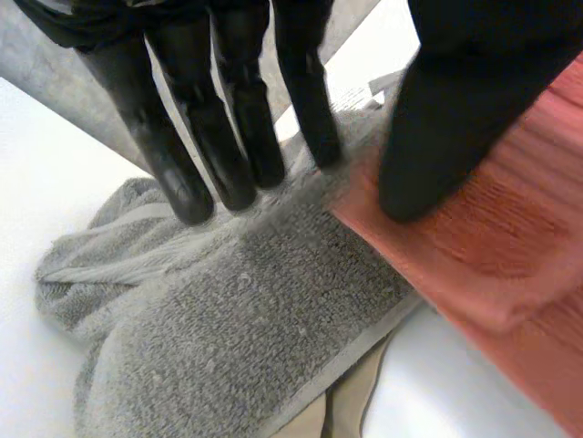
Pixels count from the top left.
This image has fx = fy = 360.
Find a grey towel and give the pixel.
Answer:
(x=238, y=311)
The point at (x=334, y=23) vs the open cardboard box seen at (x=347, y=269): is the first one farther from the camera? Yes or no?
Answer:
I can't find the open cardboard box in this picture.
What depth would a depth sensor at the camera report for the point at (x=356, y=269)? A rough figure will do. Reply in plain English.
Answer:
The distance from the camera to the point at (x=356, y=269) comes out to 17 cm.
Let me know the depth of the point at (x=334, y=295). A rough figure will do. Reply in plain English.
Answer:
In this image, the depth of the point at (x=334, y=295) is roughly 17 cm.
